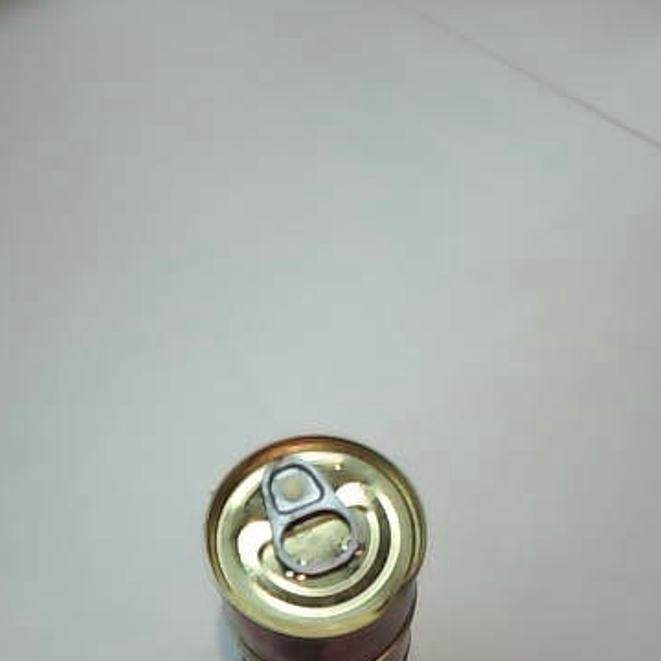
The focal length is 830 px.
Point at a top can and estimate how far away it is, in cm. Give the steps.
Location: (316, 522)
Edges: (206, 537), (425, 537)
Size in the image = 425 − 206 = 219 px
Real size ≈ 5.2 cm
Depth = focal length × real size / size in the image = 830 × 5.2 / 219 = 19.7 cm
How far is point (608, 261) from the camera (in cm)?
39.1
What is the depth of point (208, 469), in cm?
33.2
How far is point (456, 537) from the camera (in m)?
0.314
